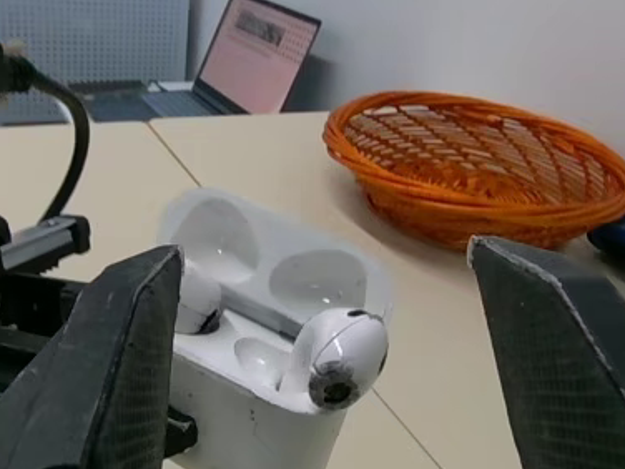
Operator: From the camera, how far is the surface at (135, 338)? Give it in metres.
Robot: 0.074
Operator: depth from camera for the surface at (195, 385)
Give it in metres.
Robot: 0.133
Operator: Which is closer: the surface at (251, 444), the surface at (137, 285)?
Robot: surface at (137, 285)
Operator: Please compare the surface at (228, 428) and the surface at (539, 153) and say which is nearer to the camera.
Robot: surface at (228, 428)
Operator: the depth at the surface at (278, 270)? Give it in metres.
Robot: 0.154
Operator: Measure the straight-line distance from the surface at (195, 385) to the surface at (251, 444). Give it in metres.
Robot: 0.017
